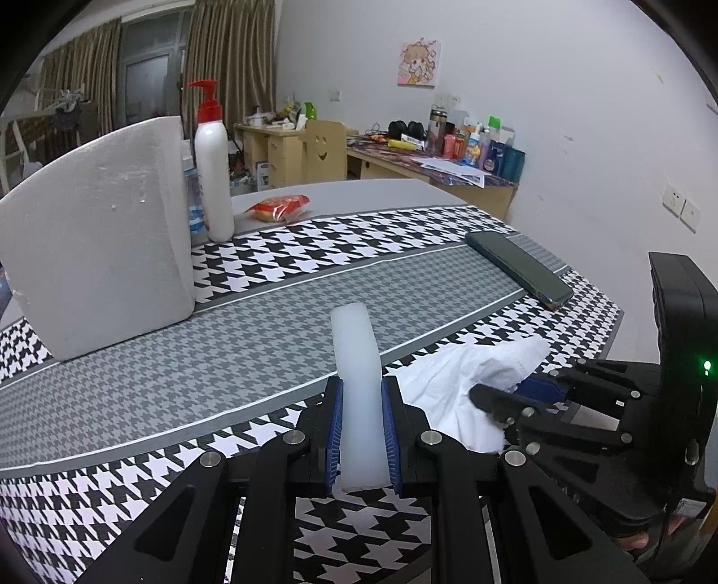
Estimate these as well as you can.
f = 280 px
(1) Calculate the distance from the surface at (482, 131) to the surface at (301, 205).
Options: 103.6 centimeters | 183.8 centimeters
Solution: 103.6 centimeters
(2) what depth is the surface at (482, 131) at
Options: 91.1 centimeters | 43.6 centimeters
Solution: 91.1 centimeters
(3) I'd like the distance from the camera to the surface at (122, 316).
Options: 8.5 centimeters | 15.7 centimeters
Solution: 15.7 centimeters
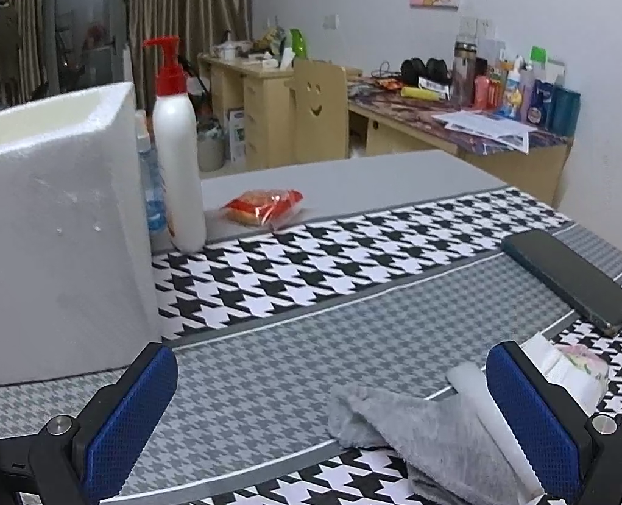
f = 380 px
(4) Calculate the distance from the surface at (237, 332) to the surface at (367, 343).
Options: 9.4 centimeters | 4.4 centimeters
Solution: 9.4 centimeters
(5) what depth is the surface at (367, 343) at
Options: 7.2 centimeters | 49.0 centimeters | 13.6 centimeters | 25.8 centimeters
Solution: 25.8 centimeters
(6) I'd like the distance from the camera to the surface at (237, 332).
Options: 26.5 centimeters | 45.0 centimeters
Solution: 26.5 centimeters
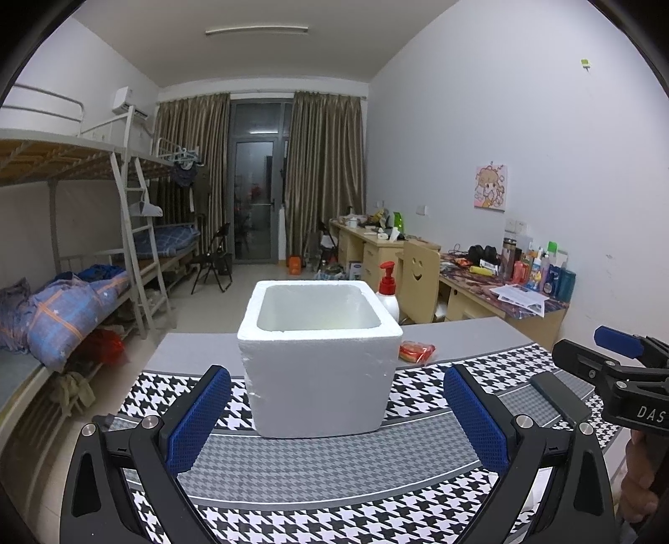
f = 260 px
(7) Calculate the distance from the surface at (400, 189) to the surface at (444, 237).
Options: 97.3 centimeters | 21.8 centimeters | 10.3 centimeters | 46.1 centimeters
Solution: 97.3 centimeters
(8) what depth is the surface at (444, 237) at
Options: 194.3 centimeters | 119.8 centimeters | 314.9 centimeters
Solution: 194.3 centimeters
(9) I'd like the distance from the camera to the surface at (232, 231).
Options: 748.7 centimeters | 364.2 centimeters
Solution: 364.2 centimeters
